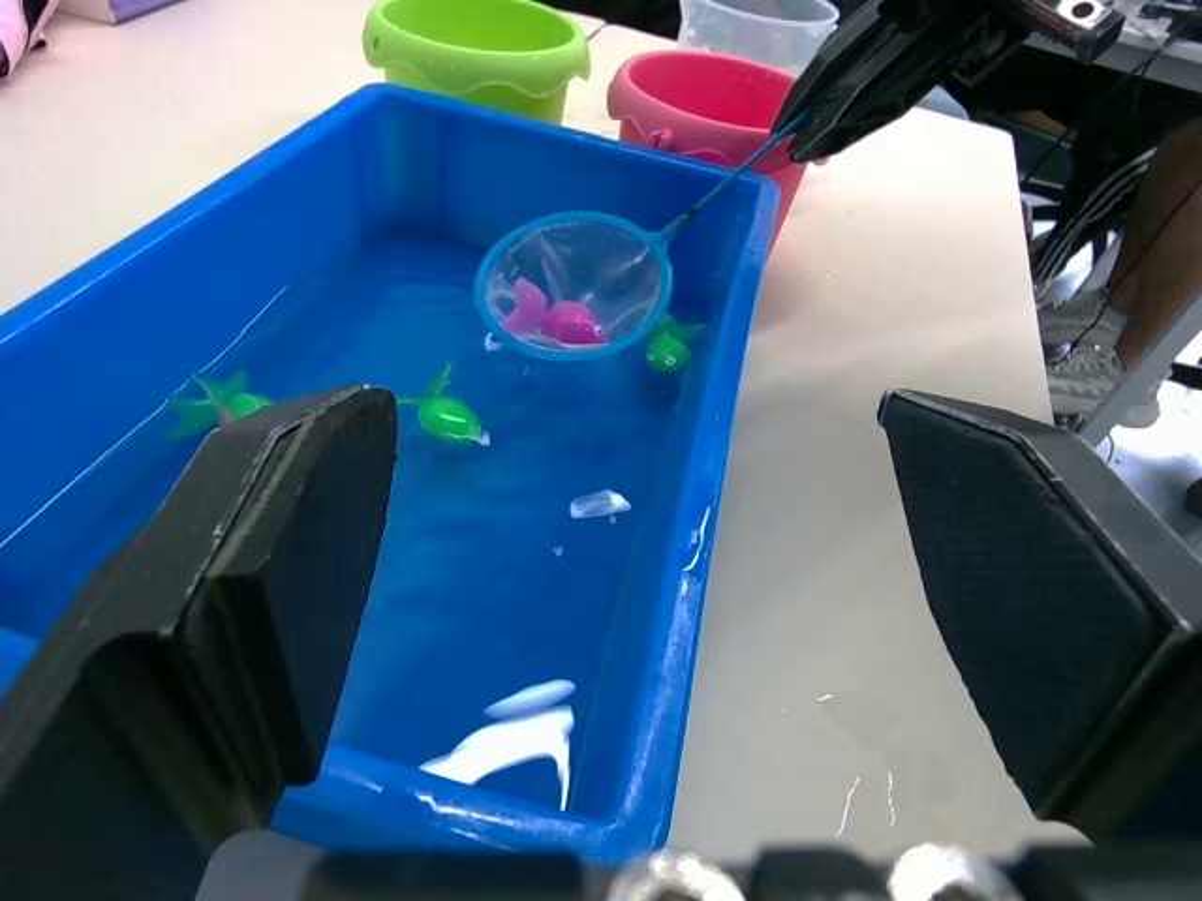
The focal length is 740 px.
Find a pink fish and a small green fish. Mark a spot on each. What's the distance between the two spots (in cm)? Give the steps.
Pink fish: pixel (570, 323), depth: about 28.0 cm
Small green fish: pixel (669, 351), depth: about 31.3 cm
Difference across the image: about 4.1 cm
Depth difference = 31.3 - 28.0 = 3.3 cm
Straight-line distance = sqrt(difference across the image^2 + depth difference^2) = sqrt(4.1^2 + 3.3^2) = 5.3 cm
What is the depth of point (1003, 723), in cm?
7.4
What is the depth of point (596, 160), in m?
0.331
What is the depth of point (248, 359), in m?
0.281
